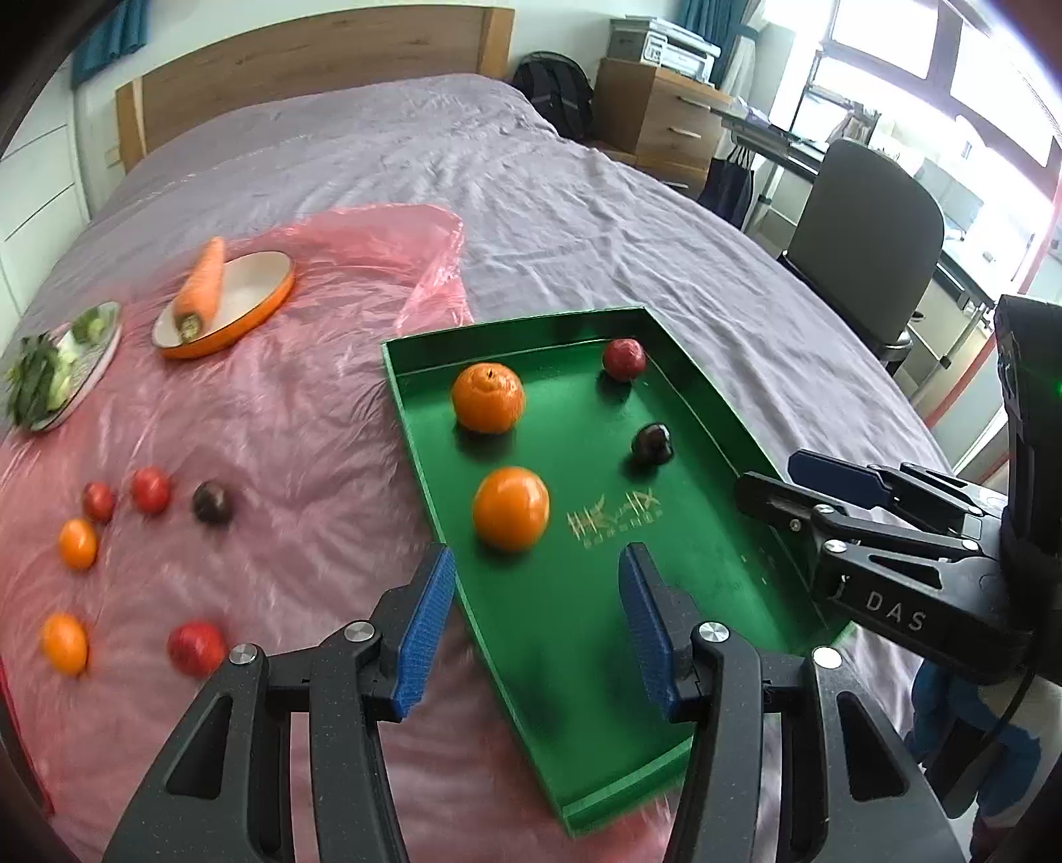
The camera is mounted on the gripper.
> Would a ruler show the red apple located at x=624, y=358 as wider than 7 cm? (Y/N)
N
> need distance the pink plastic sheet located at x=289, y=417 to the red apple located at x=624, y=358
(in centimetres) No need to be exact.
distance from the pink plastic sheet located at x=289, y=417 to the red apple located at x=624, y=358 is roughly 24 cm
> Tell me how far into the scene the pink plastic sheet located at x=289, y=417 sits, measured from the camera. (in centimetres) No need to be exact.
In camera coordinates, the pink plastic sheet located at x=289, y=417 has a depth of 24 cm.
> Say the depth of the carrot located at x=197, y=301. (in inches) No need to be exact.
Relative to the camera, the carrot located at x=197, y=301 sits at a depth of 10 in.
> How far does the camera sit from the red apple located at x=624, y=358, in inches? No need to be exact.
Along the camera's viewing axis, the red apple located at x=624, y=358 is 11 in out.
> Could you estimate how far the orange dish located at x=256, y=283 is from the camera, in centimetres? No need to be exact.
Looking through the camera, the orange dish located at x=256, y=283 is about 32 cm away.
